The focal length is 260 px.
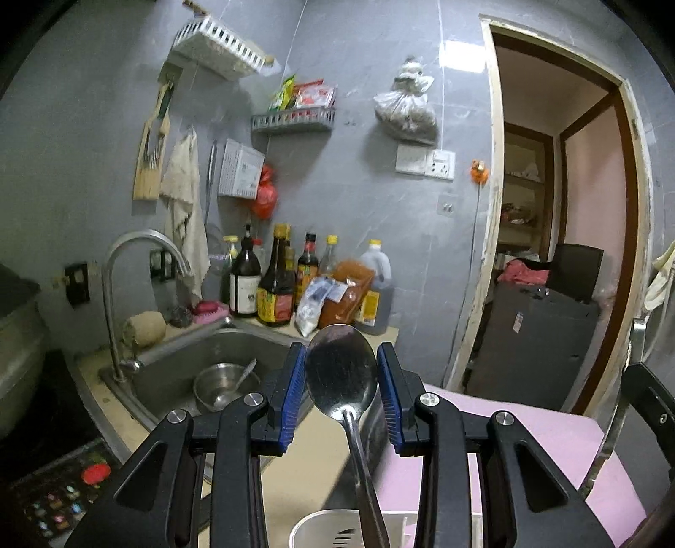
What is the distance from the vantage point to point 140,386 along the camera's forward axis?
367 mm

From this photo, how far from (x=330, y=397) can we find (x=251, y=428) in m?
0.044

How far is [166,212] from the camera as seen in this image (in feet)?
1.648

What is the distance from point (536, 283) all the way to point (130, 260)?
1.997 metres

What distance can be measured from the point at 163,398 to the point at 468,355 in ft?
2.815

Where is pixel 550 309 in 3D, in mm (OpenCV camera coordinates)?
(988, 116, 908)

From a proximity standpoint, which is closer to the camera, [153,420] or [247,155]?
[153,420]

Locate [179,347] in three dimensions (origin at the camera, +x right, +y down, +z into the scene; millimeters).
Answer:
(-359, 144, 494)

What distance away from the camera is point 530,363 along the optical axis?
3.197 ft

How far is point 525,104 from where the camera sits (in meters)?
1.291

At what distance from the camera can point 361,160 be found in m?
0.721

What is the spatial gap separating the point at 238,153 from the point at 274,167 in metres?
0.211

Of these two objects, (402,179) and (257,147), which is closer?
(402,179)

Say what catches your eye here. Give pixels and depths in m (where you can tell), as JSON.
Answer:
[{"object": "white utensil holder", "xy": [333, 529]}, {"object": "steel spoon", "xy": [340, 371], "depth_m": 0.108}, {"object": "pink-covered table", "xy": [557, 447]}, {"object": "bowl", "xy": [220, 386], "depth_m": 0.572}, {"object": "doorway", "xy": [561, 253]}, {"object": "steel sink", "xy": [169, 375], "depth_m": 0.455}]

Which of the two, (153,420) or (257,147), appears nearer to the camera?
(153,420)

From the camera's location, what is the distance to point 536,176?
4.862 ft

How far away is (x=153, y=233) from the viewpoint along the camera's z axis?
32.0 centimetres

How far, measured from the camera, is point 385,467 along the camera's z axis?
0.278 meters
